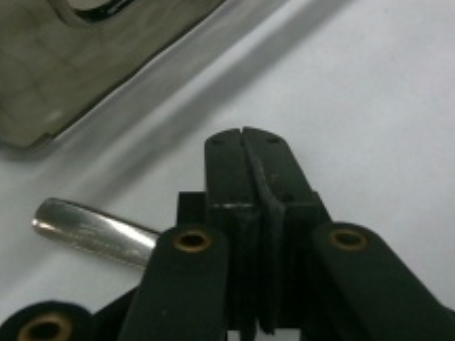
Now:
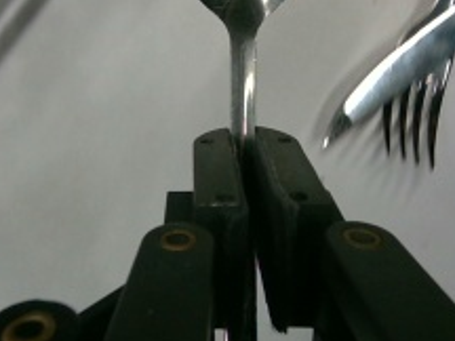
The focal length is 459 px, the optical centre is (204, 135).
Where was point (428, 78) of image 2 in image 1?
out of view
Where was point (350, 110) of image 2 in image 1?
out of view
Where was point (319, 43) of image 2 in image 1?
out of view
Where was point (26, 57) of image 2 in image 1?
[295, 82]
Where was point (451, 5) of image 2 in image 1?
out of view
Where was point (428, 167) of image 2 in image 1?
out of view
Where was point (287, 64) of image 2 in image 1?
out of view
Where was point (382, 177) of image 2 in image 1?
out of view
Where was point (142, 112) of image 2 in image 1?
out of view
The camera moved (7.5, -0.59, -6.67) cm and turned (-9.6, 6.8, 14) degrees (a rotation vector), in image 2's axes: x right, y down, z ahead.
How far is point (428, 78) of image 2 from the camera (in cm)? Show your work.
In image 1: out of view, so can't triangulate
Estimated depth: about 18.2 cm
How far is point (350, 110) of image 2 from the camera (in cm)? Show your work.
In image 1: out of view, so can't triangulate
Estimated depth: about 18.0 cm
